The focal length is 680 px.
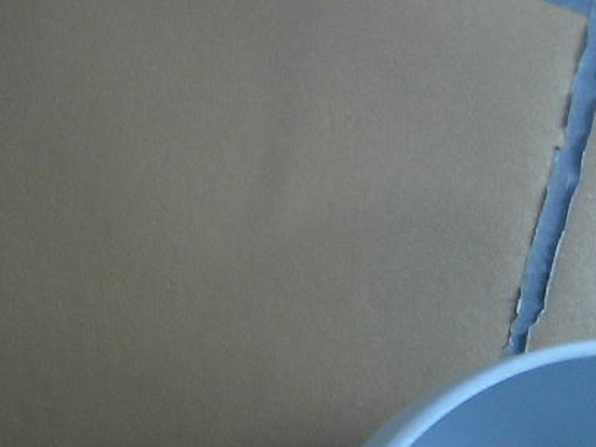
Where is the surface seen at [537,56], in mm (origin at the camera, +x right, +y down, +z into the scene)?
(74, -52, 225)

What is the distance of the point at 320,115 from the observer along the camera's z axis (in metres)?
0.21

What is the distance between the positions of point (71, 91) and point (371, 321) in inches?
4.34

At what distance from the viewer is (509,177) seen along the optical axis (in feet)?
0.71

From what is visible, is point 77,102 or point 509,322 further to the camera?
point 509,322

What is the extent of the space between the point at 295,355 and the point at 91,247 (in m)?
0.07

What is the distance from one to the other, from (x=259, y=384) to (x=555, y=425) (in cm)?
8.3

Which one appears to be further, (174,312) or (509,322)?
(509,322)

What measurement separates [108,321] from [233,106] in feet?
0.24

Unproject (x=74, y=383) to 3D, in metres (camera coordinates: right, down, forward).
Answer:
(-0.063, 0.045, 0.187)

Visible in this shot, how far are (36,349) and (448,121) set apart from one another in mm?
139

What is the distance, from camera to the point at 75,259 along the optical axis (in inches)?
7.51

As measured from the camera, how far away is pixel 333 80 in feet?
0.69

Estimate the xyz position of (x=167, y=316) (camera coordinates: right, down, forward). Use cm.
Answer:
(-3.8, 2.7, 19.4)

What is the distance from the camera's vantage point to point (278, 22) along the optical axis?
208mm

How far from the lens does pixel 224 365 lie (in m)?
0.20

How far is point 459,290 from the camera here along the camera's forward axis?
21.2cm

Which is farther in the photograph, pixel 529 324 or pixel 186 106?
pixel 529 324

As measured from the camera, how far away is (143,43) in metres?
0.20

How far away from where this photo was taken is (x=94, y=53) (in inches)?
7.76

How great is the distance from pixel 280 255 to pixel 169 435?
62 mm
